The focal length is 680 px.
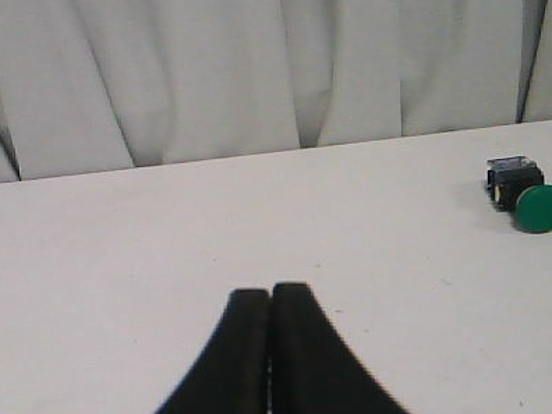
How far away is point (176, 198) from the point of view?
0.616m

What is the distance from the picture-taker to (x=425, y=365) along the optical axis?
15.80 inches

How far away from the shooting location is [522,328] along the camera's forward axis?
0.422m

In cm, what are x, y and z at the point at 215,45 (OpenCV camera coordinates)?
(-5.5, -14.6, 61.3)

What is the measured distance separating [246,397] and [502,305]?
1.281 ft

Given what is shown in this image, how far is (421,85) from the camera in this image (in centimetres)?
66.3

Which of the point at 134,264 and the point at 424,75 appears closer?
the point at 134,264

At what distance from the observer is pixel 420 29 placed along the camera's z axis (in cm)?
63.1

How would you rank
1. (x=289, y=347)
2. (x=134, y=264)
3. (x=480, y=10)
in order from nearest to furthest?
(x=289, y=347)
(x=134, y=264)
(x=480, y=10)

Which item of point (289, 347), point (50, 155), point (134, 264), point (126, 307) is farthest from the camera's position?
point (50, 155)

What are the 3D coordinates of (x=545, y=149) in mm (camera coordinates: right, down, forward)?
(251, -53, 633)

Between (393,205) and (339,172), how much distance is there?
0.079m

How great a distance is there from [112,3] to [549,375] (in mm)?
450

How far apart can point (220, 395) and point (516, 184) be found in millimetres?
484

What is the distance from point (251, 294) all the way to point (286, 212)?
0.452 m

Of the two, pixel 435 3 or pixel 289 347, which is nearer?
pixel 289 347

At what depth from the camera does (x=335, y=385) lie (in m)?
0.085

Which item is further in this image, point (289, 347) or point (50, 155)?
point (50, 155)

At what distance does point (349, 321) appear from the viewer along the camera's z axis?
17.47 inches

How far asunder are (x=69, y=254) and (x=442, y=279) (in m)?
0.291

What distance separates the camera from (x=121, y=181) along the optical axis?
658 millimetres

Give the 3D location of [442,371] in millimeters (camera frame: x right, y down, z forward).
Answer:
(95, 94, 395)

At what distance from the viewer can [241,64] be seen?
625 mm
